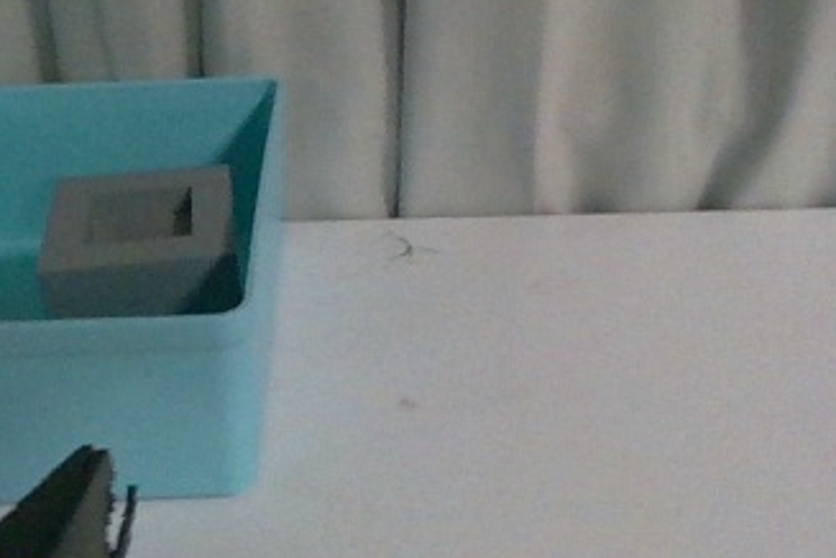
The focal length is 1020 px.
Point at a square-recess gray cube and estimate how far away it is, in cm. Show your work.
Location: (139, 241)
Endpoints: (42, 252), (233, 237)
Span in the image = √((233 - 42)² + (252 - 237)²) = 192 px
Physical span ≈ 8.7 cm
Distance from the camera = focal length × physical span / span in the image = 1020 × 8.7 / 192 = 46.2 cm
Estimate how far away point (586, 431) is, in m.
0.472
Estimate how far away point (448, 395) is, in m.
0.498
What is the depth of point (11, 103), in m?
0.578
